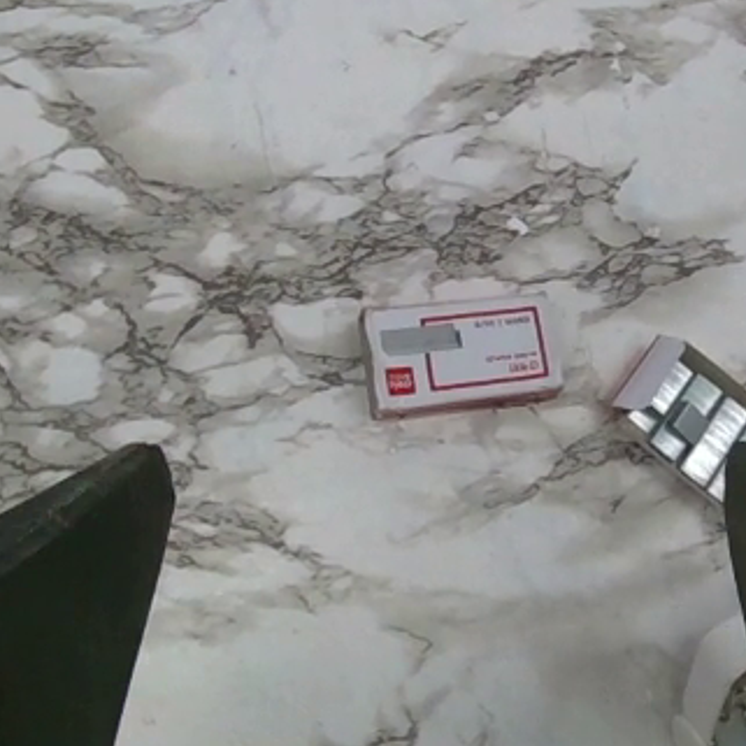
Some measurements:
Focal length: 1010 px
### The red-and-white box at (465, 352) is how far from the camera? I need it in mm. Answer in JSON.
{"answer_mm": 357}

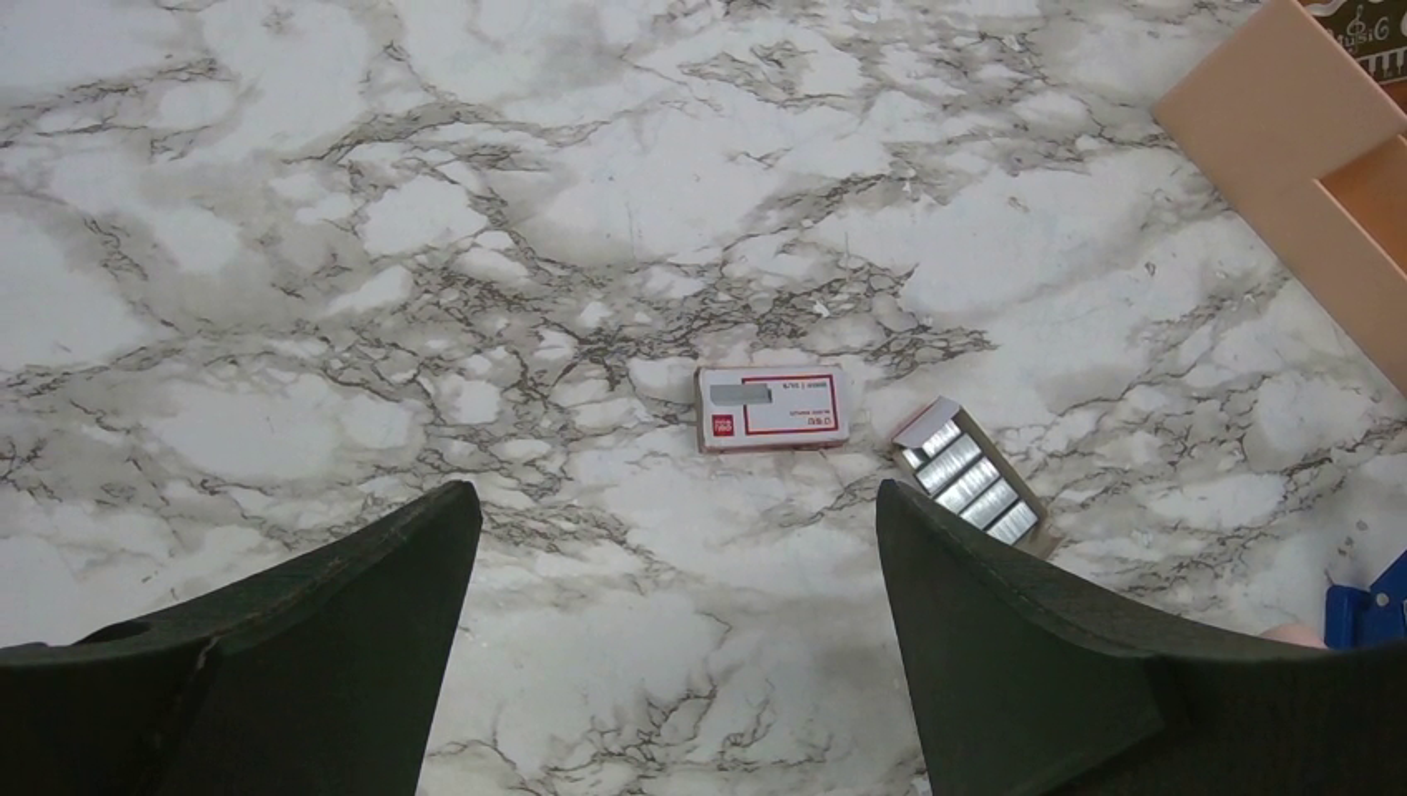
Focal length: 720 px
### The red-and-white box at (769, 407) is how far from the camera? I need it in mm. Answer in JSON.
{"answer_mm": 328}

